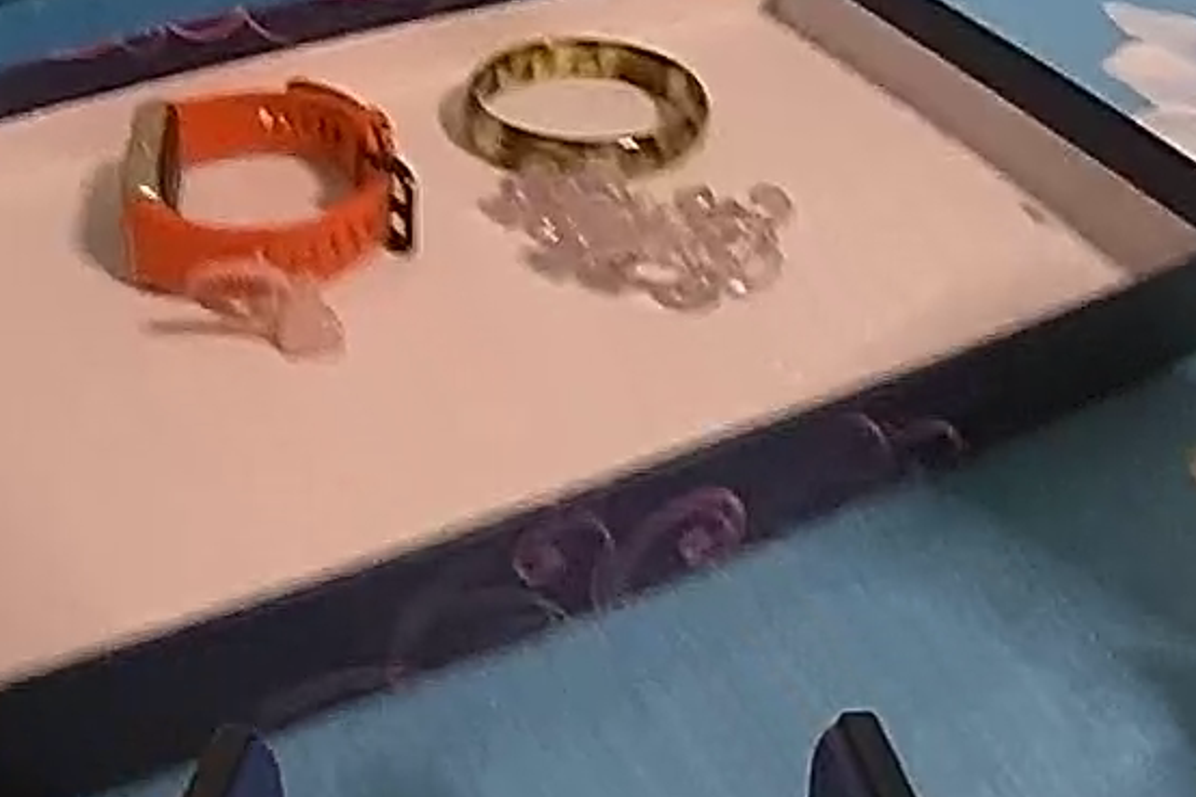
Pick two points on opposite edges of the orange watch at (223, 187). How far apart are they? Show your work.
Physical span ≈ 6.1 cm
Edges: (122, 195), (410, 173)
Span in pixels = √((410 - 122)² + (195 - 173)²) = 289 px
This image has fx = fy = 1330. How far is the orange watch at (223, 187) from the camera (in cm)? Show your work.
Depth = focal length · physical span / span in pixels = 1330 · 6.1 / 289 = 28.1 cm
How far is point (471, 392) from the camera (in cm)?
25.2
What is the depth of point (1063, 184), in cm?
30.9
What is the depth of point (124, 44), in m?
0.305
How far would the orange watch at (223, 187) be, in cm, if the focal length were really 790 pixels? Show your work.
Depth = focal length · physical span / span in pixels = 790 · 6.1 / 289 = 16.7 cm
